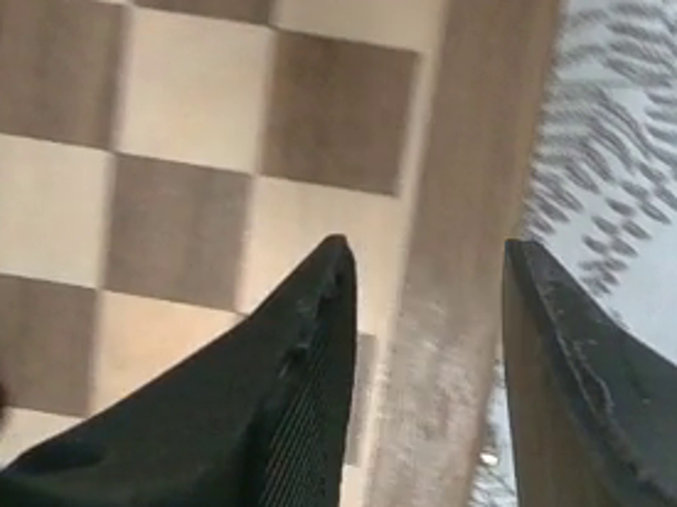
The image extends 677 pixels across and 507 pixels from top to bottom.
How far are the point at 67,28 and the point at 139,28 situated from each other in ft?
0.048

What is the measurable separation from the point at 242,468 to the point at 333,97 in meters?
0.147

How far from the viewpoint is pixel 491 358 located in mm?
227

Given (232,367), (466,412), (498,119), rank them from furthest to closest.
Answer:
(466,412), (498,119), (232,367)

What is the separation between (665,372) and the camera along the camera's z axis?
0.312ft

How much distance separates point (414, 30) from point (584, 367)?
125 mm

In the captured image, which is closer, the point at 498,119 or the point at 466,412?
the point at 498,119

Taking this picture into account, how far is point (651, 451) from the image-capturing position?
0.076m

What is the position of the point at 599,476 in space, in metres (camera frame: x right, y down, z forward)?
(0.017, 0.014, 0.070)

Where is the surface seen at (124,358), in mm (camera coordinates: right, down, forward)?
(-45, 22, 238)

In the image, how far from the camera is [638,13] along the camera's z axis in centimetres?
22.4

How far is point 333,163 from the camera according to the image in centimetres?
21.8

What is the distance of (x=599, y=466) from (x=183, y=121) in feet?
0.529

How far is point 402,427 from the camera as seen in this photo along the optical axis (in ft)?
0.770

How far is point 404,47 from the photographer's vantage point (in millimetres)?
209

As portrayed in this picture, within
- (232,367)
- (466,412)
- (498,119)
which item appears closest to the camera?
(232,367)

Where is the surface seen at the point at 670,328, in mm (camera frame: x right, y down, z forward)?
(78, 17, 245)

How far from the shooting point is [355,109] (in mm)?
214

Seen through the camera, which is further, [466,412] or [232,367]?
[466,412]

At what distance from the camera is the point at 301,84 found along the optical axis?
214 mm

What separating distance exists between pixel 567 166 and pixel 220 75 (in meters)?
0.080
